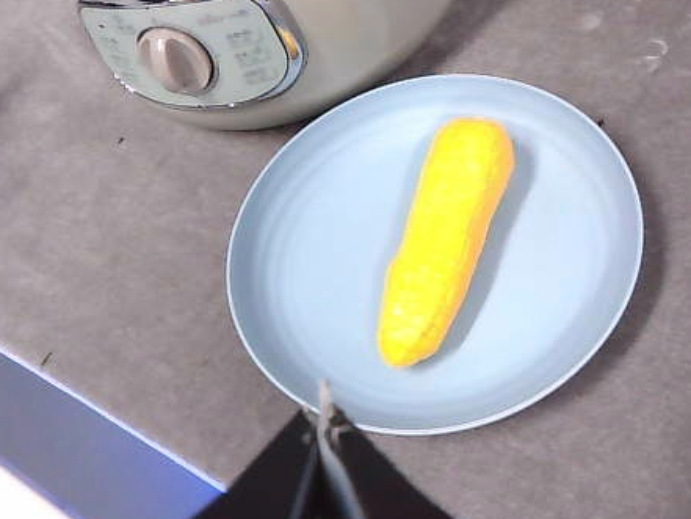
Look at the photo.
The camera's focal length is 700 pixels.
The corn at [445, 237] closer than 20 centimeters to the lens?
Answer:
no
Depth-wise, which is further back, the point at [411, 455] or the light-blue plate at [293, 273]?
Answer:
light-blue plate at [293, 273]
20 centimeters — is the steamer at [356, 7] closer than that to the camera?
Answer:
no
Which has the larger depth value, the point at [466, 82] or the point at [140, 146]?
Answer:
point at [140, 146]
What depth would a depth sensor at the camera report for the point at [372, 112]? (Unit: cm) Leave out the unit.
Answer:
40.0
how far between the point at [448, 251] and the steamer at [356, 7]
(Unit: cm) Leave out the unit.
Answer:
13.9
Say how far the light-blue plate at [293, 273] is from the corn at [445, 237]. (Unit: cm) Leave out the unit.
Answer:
9.1
